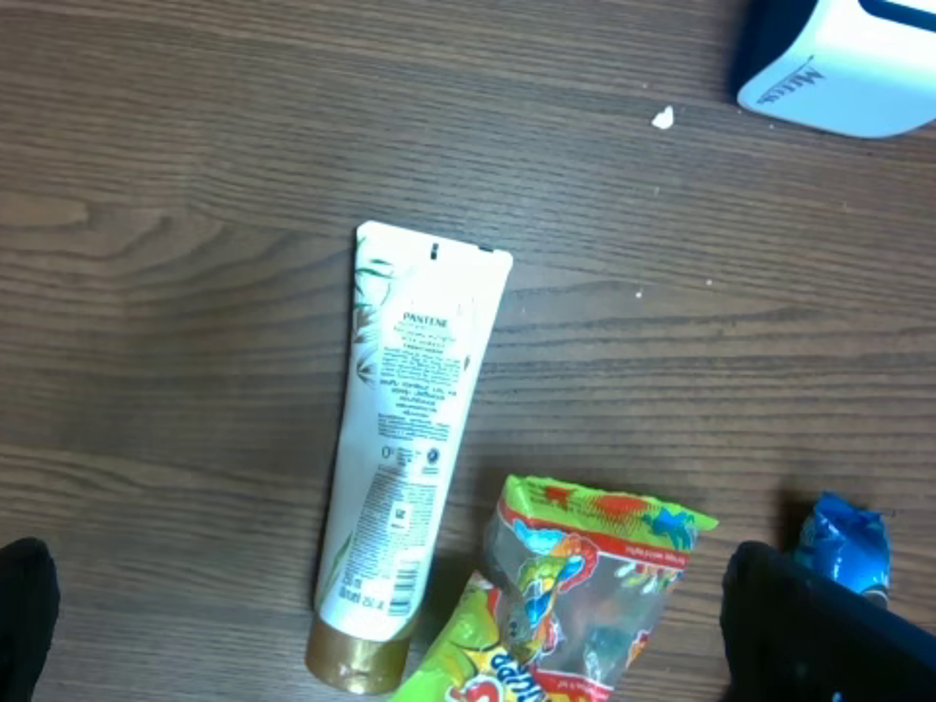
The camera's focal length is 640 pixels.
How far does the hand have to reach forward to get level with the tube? ~21.4 cm
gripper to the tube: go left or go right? right
